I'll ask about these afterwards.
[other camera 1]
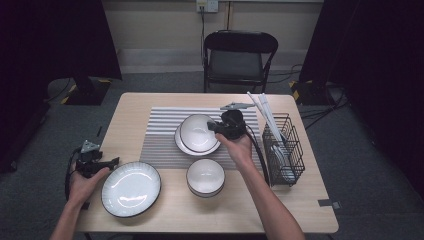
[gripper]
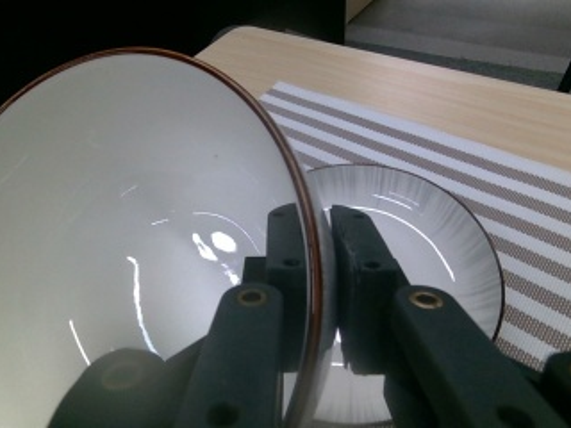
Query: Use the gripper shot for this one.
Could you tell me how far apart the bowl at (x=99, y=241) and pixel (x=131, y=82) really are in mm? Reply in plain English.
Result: Looks like 80 millimeters.
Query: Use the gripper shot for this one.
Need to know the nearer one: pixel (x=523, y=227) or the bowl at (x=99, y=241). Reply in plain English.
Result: Going with the bowl at (x=99, y=241).
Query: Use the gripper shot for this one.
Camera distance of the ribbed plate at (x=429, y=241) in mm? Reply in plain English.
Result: 268 millimeters from the camera.
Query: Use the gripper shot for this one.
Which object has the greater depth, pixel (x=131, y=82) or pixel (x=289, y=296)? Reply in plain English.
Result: Pixel (x=131, y=82), by depth.
